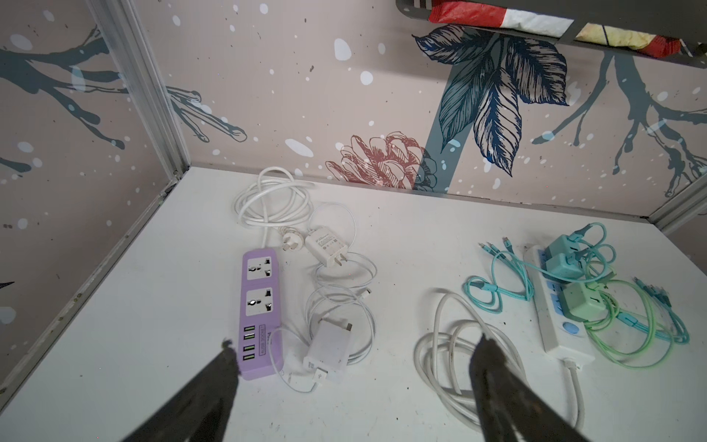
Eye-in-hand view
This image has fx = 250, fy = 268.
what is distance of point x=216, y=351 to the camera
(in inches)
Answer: 12.3 inches
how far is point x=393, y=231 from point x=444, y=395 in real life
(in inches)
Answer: 10.2 inches
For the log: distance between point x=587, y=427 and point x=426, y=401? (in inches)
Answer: 8.1 inches
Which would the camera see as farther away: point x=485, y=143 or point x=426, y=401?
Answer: point x=485, y=143
